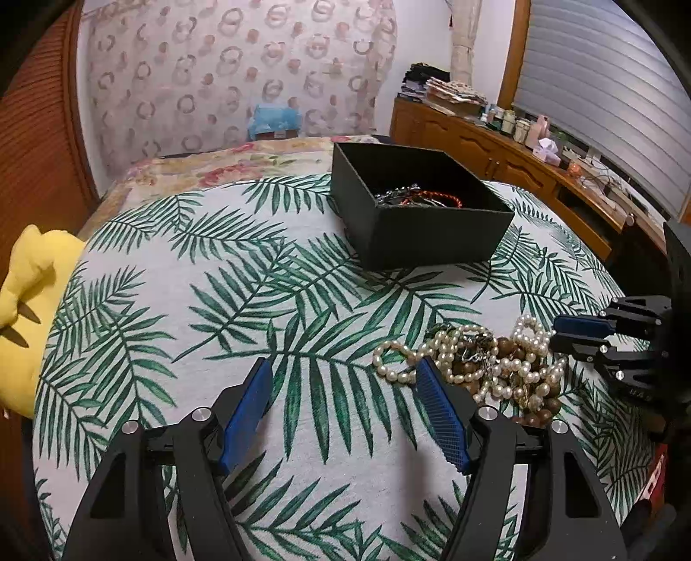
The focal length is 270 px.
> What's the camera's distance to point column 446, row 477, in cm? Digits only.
10.7
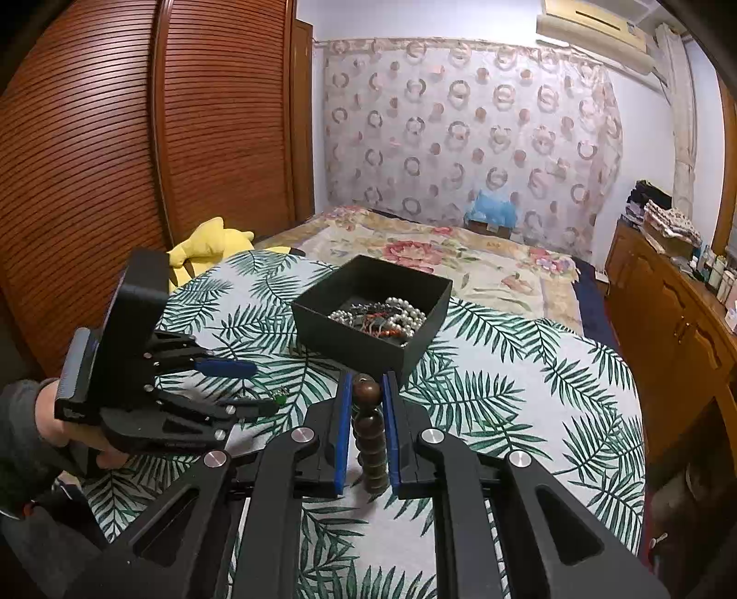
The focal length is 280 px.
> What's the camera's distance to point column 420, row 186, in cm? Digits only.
200.5
